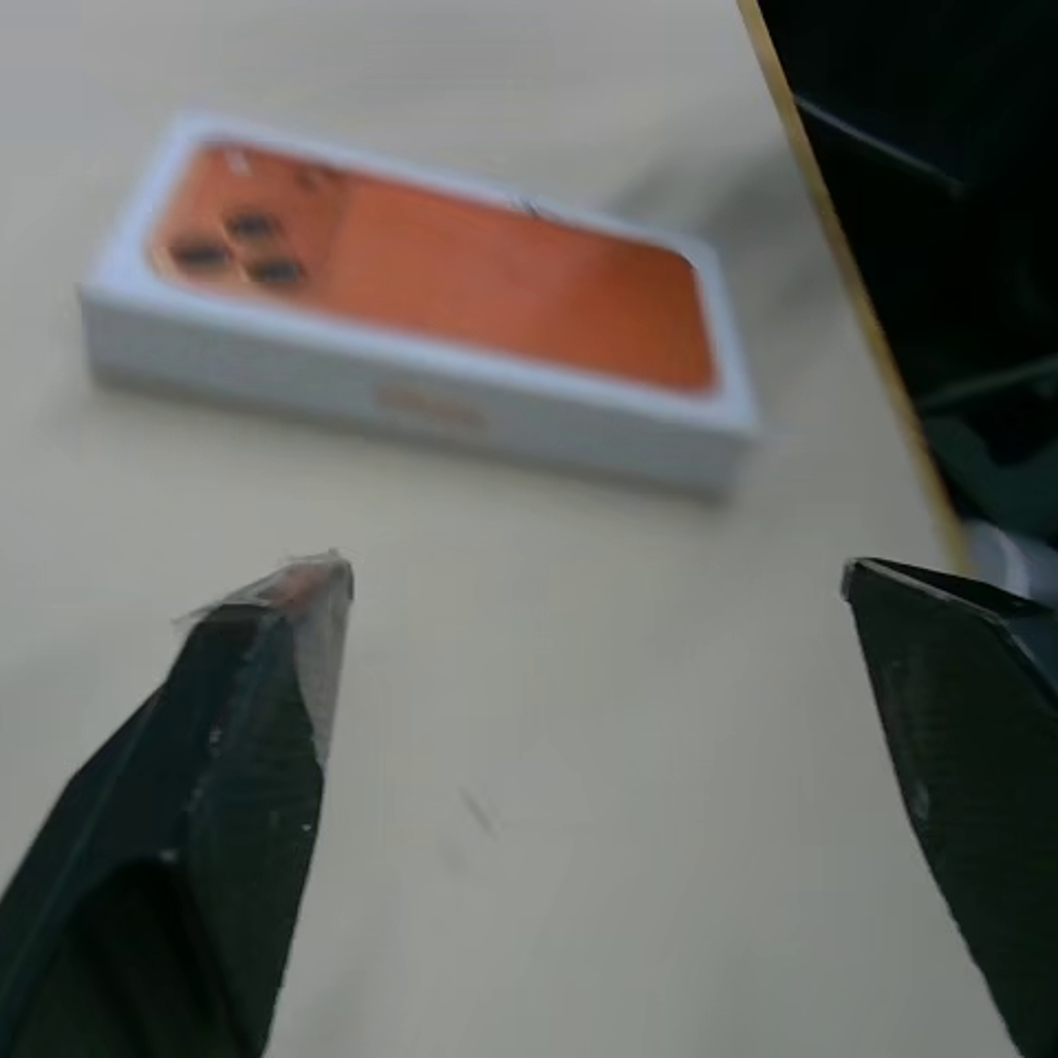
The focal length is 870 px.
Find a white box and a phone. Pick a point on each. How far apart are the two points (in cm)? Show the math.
White box: at (272, 351), depth ≈ 20.6 cm
Phone: at (488, 276), depth ≈ 23.3 cm
Offset across the image ≈ 5.7 cm
Depth offset = 23.3 − 20.6 = 2.7 cm
Distance = √(offset across the image² + depth offset²) = √(5.7² + 2.7²) = 6.3 cm
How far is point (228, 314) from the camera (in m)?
0.202
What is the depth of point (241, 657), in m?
0.071
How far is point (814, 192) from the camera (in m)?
0.378
